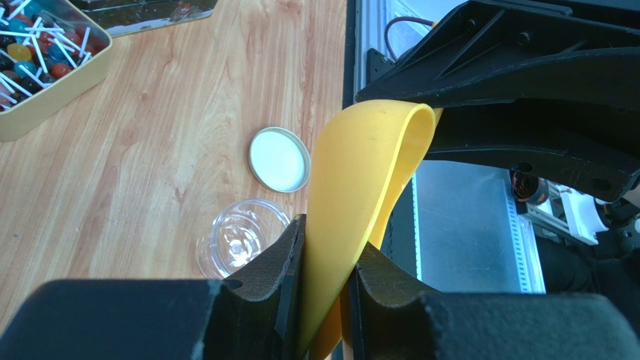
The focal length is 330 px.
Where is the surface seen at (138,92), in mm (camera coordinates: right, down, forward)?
(-192, -94, 332)

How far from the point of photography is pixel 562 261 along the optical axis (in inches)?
34.49

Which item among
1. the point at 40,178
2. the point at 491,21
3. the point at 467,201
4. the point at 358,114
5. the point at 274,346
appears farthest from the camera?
the point at 467,201

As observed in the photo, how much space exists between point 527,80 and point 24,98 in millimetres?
352

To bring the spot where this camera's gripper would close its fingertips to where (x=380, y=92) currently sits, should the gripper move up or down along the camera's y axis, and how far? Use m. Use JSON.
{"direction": "up", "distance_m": 0.065}

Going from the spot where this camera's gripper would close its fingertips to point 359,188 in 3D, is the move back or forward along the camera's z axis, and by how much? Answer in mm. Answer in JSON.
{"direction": "back", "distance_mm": 44}

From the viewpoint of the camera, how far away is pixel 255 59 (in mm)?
438

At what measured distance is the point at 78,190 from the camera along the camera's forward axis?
278 mm

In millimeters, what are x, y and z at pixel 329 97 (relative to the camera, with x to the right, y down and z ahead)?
(8, -133, 506)

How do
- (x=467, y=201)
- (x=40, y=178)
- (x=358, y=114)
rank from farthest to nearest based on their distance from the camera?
(x=467, y=201)
(x=40, y=178)
(x=358, y=114)

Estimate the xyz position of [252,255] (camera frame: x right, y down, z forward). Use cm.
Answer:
(-7.9, 8.0, 35.6)

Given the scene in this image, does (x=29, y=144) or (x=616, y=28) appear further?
(x=29, y=144)

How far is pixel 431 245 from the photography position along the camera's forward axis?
0.545 m

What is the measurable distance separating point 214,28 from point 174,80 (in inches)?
4.00

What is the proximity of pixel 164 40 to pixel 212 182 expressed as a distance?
173 millimetres

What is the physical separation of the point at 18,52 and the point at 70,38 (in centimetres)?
4.0

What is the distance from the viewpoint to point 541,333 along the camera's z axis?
0.102 ft

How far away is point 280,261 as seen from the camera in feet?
0.296

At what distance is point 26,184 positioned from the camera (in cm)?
25.8

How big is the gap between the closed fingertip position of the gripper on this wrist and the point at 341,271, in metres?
0.055

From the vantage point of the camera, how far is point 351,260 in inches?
3.69

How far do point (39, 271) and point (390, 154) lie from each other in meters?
0.290

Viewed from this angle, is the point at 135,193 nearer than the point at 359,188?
No

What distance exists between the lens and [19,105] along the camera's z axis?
0.755 ft

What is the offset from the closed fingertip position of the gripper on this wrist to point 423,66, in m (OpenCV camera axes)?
(0.052, -0.079, 0.017)

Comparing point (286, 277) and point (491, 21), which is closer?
point (286, 277)

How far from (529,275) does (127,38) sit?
34.14 inches
